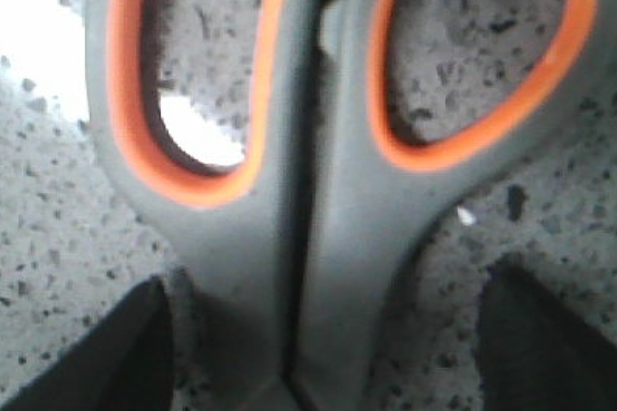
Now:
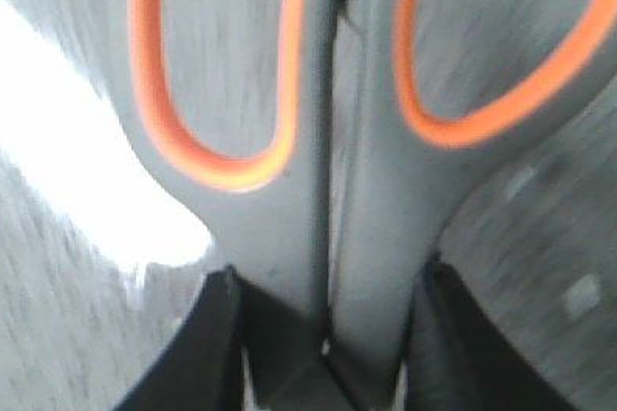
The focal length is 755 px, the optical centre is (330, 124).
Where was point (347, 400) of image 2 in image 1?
moved
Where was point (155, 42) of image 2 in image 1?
moved
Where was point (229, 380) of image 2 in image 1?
on the gripper
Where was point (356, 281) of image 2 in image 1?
moved
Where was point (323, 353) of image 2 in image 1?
moved
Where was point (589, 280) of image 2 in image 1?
hidden
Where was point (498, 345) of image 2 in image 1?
on the gripper
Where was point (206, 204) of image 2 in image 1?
moved
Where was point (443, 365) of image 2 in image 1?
on the gripper
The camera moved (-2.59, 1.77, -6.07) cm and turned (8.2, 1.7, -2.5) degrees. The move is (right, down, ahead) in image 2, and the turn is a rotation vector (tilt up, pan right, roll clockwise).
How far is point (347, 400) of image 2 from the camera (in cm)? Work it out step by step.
In image 1: it moved, so can't triangulate
Estimated depth: about 11.6 cm
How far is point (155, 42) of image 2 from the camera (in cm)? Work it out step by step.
In image 1: it moved, so can't triangulate
Estimated depth: about 11.0 cm
